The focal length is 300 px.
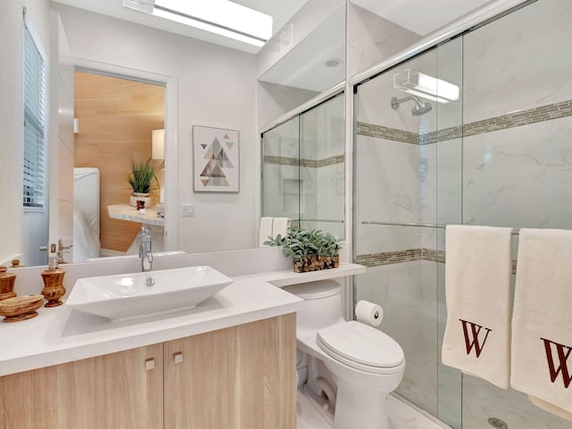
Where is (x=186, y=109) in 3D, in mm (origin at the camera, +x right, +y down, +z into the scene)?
(-512, -543, 1541)

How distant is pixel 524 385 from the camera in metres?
1.22

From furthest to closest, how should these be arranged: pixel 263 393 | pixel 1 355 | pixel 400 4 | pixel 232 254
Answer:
pixel 400 4 → pixel 232 254 → pixel 263 393 → pixel 1 355

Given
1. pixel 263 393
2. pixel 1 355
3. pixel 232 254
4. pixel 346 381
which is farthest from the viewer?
pixel 232 254

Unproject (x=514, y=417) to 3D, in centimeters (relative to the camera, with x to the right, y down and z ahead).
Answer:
(129, 115, 172)

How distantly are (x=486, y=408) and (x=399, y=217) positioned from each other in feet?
4.14

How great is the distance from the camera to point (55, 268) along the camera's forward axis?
1.19m

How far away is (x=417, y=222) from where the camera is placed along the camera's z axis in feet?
7.35

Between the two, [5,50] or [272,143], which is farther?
[272,143]

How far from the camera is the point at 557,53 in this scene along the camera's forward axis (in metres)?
1.75

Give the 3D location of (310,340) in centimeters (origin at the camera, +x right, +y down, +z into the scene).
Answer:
(13, 69, 165)

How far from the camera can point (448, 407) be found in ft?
5.94

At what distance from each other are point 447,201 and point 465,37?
100 centimetres

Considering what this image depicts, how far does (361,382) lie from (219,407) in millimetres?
648

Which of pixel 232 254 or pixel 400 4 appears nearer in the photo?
pixel 232 254

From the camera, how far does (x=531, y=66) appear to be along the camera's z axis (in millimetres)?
1853

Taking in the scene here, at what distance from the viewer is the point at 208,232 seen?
1.60m

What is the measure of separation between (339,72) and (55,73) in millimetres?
1623

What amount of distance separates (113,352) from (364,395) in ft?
3.68

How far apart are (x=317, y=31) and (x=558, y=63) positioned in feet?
4.71

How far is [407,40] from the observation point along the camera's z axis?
224cm

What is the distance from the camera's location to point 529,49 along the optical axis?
1856 millimetres
